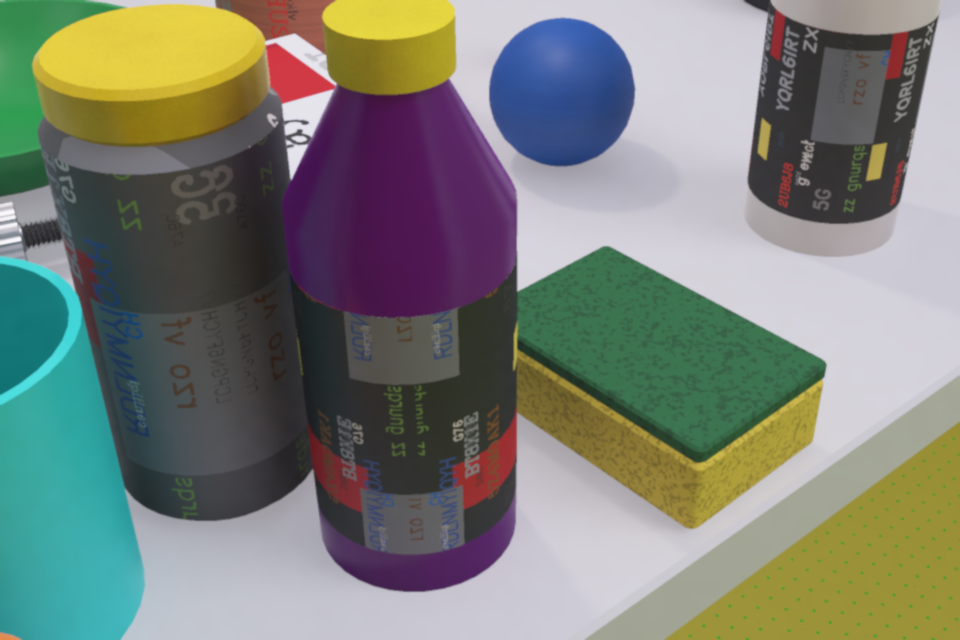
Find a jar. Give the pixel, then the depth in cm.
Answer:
(180,251), 31.5 cm

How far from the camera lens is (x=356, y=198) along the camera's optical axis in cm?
28.8

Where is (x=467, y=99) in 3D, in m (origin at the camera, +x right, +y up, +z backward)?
(-0.006, 0.107, -0.609)

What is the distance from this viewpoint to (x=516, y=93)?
0.517 meters

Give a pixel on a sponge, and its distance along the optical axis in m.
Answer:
(661, 384), 0.374 m

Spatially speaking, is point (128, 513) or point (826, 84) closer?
point (128, 513)

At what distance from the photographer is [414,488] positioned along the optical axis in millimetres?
329

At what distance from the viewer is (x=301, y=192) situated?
299 mm

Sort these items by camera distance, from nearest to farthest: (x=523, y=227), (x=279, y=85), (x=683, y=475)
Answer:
(x=683, y=475) → (x=279, y=85) → (x=523, y=227)

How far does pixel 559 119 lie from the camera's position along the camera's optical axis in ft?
1.686

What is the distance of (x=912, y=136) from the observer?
47.6 cm

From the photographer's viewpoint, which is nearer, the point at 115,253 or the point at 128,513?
the point at 115,253

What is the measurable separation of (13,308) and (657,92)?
1.199 ft

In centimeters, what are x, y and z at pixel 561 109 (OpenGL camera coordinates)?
(3.3, 8.6, -51.2)

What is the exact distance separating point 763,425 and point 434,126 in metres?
0.146

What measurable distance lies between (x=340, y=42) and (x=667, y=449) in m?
0.155

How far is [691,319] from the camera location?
1.314ft

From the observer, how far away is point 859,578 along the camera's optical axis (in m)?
1.228
